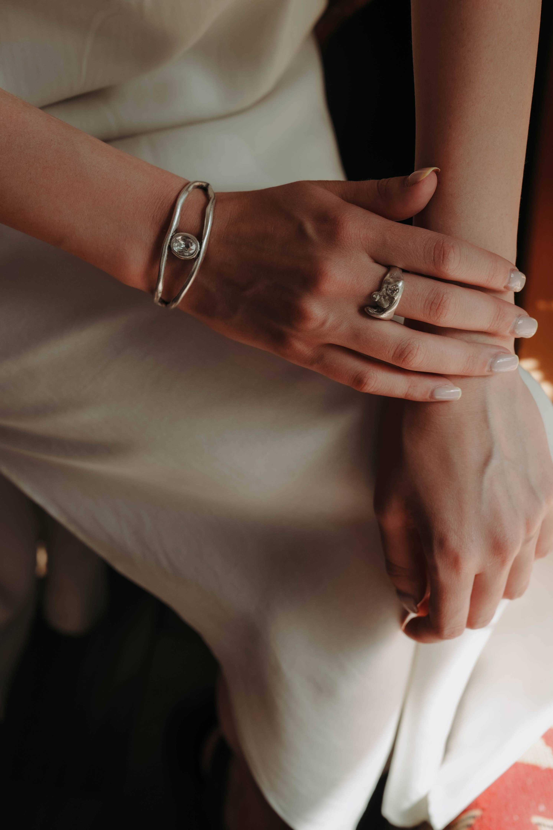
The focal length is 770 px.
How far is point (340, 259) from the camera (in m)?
0.34
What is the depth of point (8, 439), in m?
0.45
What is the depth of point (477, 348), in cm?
35.9
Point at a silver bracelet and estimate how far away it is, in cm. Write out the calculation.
Pixel: (185, 243)
Edge pixels: (167, 306), (203, 182)
Size in pixels = √((203 − 167)² + (306 − 182)²) = 129 px
Physical size ≈ 6.0 cm
Depth = focal length × physical size ÷ size in pixels = 770 × 6.0 ÷ 129 = 35.8 cm
